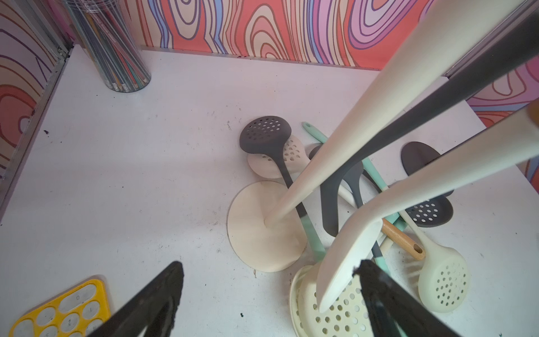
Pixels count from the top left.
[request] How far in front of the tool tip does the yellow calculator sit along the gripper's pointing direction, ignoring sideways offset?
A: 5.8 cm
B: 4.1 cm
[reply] A
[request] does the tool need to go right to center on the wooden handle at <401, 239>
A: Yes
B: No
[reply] A
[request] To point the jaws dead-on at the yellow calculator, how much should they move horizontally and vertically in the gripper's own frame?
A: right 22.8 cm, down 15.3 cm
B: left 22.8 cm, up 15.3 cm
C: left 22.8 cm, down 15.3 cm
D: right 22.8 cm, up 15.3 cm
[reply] C
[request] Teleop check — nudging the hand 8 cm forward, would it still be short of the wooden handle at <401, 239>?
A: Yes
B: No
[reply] A
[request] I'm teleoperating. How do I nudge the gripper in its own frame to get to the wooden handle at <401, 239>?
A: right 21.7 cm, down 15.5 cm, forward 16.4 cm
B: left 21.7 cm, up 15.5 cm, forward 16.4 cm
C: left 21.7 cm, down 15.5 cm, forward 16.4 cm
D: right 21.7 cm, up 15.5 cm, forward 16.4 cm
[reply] A
